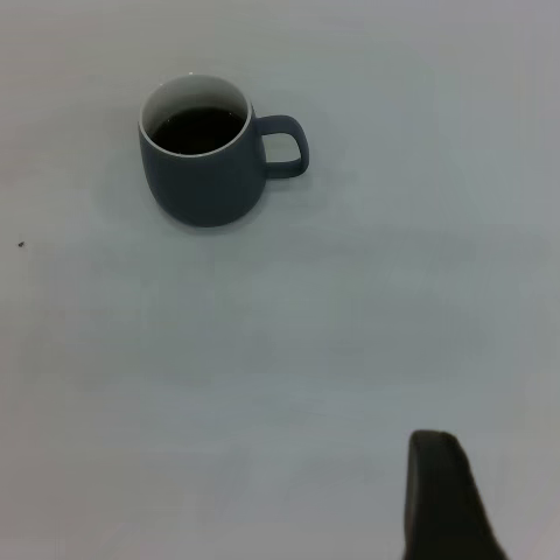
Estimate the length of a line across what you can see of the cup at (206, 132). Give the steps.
Physical size ~ 11.0 cm
Edges: (169, 81), (256, 202)
Size in the image = sqrt((256 - 169)**2 + (202 - 81)**2) = 149 px
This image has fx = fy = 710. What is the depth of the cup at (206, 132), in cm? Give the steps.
Depth = focal length * physical size / size in the image = 710 * 11.0 / 149 = 52.4 cm
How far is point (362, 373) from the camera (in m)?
0.50
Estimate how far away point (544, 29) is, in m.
0.66
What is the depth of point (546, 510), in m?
0.45
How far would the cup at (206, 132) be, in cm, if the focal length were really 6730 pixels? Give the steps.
Depth = focal length * physical size / size in the image = 6730 * 11.0 / 149 = 496.8 cm
